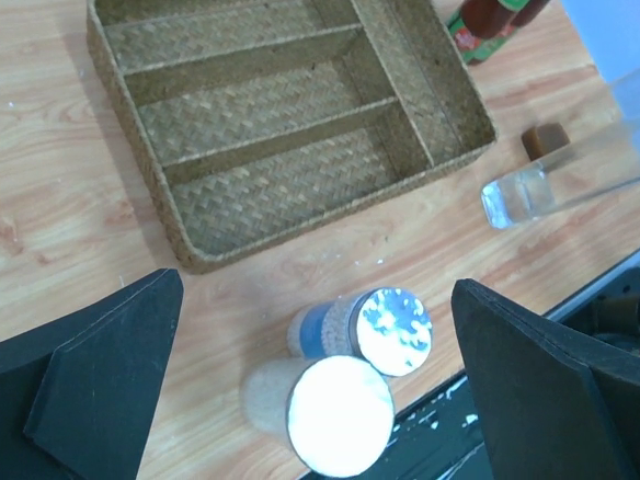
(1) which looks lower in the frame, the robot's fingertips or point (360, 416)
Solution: point (360, 416)
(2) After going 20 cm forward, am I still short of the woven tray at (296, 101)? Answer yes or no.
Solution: yes
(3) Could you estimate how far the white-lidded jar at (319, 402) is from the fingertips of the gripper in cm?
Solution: 15.2 cm
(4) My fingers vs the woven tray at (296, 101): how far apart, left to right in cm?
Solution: left 2.7 cm
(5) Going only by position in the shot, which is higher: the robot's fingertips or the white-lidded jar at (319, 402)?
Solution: the robot's fingertips
